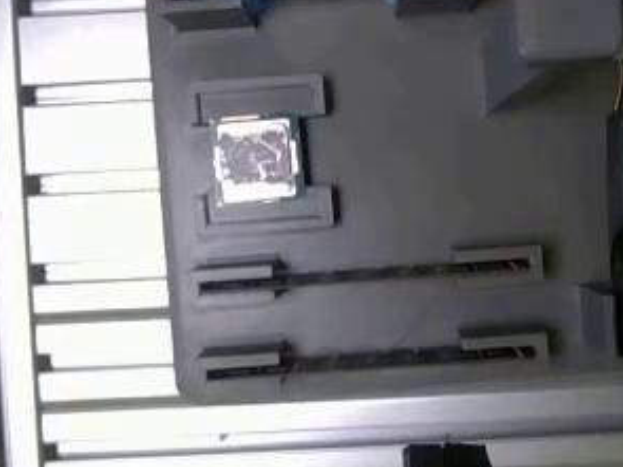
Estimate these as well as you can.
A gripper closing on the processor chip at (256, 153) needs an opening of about 35 mm.
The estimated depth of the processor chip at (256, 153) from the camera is 348 mm.
